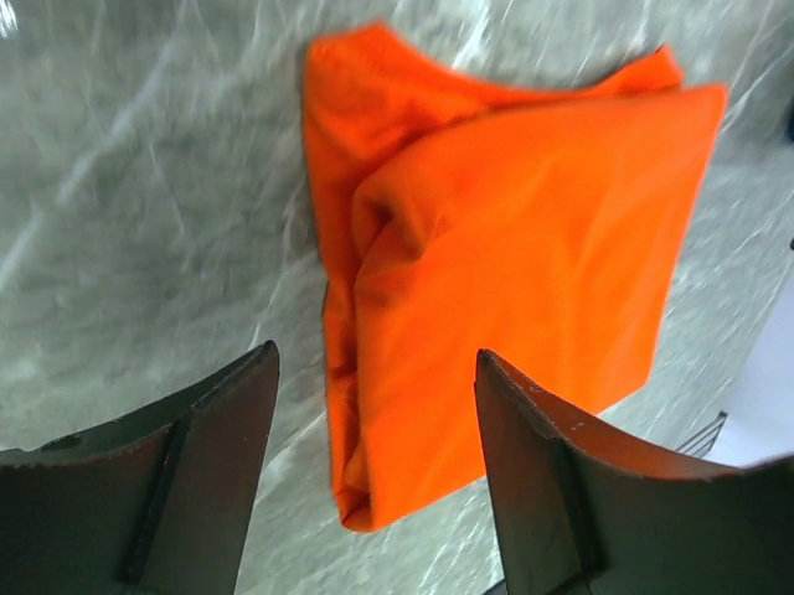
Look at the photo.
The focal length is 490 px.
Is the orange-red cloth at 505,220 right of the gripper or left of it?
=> Right
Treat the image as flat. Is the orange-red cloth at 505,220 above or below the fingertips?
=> Above
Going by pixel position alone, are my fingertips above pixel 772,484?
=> Yes
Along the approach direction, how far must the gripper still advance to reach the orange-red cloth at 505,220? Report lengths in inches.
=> About 2.3 in
